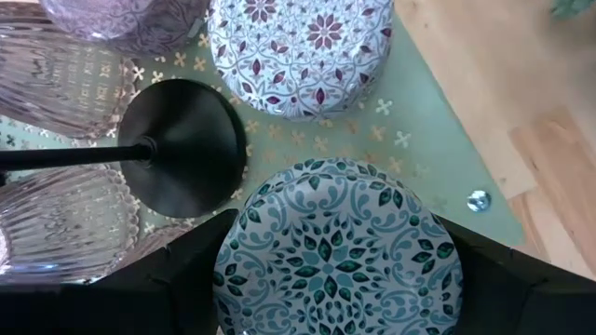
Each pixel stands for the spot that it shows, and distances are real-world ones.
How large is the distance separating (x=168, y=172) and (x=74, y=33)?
63 mm

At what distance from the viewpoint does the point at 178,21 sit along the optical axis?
121mm

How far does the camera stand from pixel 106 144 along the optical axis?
162 millimetres

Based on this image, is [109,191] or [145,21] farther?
[109,191]

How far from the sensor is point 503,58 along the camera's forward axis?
233mm

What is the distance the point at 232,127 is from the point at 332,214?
0.08m

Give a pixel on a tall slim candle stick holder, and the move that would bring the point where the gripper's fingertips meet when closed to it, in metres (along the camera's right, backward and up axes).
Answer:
(182, 143), offset (-0.061, -0.021, 0.031)

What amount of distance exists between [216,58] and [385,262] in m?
0.08

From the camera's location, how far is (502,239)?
0.400 feet

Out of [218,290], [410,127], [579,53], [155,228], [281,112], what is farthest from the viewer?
[579,53]

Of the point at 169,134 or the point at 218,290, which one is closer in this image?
the point at 218,290

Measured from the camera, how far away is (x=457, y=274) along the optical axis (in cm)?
7.1

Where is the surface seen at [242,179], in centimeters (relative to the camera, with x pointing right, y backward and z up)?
(-2.8, -14.6, -0.4)

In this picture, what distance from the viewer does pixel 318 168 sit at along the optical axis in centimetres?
7.1

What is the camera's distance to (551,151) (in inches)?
9.09

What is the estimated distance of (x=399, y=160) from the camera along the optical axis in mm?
129

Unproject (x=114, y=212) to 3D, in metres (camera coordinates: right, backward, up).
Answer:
(-0.099, -0.160, -0.022)

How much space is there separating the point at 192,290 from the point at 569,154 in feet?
0.93
